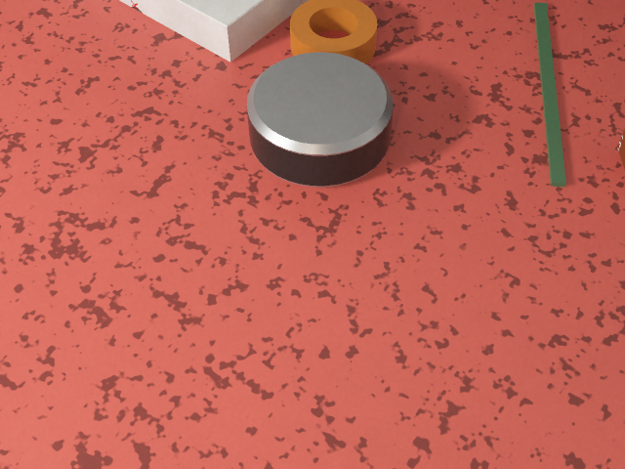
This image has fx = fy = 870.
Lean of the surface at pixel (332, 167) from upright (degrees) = 0 degrees
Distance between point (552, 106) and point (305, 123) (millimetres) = 163 millimeters
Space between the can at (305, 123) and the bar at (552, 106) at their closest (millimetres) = 94 millimeters
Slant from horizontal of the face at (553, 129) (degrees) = 0 degrees
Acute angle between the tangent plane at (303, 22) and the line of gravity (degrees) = 90 degrees
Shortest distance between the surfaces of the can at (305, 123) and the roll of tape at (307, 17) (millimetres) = 16 millimeters
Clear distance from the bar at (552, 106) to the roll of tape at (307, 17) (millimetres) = 107 millimeters
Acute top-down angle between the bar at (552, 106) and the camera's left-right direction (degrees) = 84 degrees
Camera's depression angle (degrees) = 52 degrees
